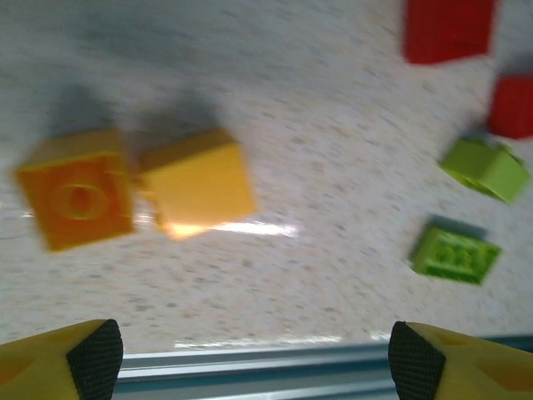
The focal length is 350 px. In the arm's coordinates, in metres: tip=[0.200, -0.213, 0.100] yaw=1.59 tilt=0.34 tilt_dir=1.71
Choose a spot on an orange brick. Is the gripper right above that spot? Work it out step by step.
Orange brick: at (74, 180)
Going straight down, the gripper lands at: (209, 238)
Offset right in the picture ≈ -0.043 m
Offset up in the picture ≈ 0.033 m
Picture right, in the arm's axes = (cos(yaw), sin(yaw)) = (cos(1.59), sin(1.59)) = (-0.019, 1.000)
Picture up, in the arm's axes = (-sin(yaw), cos(yaw)) = (-1.000, -0.019)
Move = offset right * picture right + offset up * picture up = -0.043 * (-0.019, 1.000) + 0.033 * (-1.000, -0.019) = (-0.032, -0.044) m
Target = tip + move = (0.200, -0.213) + (-0.032, -0.044) = (0.168, -0.257) m
Length of the move = sqrt((-0.032)^2 + (-0.044)^2) = 0.054 m
Lined up (within 0.02 m)? 0.054 >= 0.02, so no
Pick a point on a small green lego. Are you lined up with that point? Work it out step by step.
Small green lego: at (489, 170)
Going straight down, the gripper lands at: (209, 238)
Offset right in the picture ≈ 0.149 m
Offset up in the picture ≈ 0.014 m
Picture right, in the arm's axes = (cos(yaw), sin(yaw)) = (cos(1.59), sin(1.59)) = (-0.019, 1.000)
Picture up, in the arm's axes = (-sin(yaw), cos(yaw)) = (-1.000, -0.019)
Move = offset right * picture right + offset up * picture up = 0.149 * (-0.019, 1.000) + 0.014 * (-1.000, -0.019) = (-0.017, 0.149) m
Target = tip + move = (0.200, -0.213) + (-0.017, 0.149) = (0.183, -0.064) m
Length of the move = sqrt((-0.017)^2 + 0.149^2) = 0.150 m
Lined up (within 0.02 m)? 0.150 >= 0.02, so no
